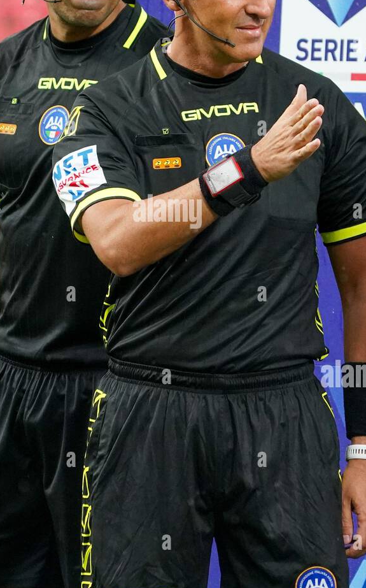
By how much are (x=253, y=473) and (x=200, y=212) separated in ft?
1.60

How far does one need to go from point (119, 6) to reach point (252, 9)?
3.14 feet

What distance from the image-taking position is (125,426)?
14.2 feet

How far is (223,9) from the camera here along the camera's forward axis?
172 inches

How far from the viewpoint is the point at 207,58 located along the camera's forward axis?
448 centimetres

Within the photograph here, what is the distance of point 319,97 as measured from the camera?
4.48 metres

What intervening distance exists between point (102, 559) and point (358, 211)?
77 cm

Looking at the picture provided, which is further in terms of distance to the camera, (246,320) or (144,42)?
(144,42)

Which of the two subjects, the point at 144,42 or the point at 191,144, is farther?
the point at 144,42

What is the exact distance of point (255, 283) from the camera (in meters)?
4.27

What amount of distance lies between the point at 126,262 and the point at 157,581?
1.78 ft

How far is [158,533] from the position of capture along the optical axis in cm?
425

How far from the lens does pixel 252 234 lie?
4277 mm

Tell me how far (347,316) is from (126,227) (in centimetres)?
67

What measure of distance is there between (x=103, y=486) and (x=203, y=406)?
0.25m

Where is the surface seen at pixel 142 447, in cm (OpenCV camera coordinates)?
(-7, 26, 429)

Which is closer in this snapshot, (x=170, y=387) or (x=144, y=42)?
(x=170, y=387)

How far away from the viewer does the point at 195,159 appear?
4348mm

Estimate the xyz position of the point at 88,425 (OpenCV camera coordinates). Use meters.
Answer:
(-0.19, 0.26, 5.00)

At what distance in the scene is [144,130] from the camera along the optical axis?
173 inches

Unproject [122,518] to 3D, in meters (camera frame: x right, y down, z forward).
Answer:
(-0.10, 0.38, 4.30)
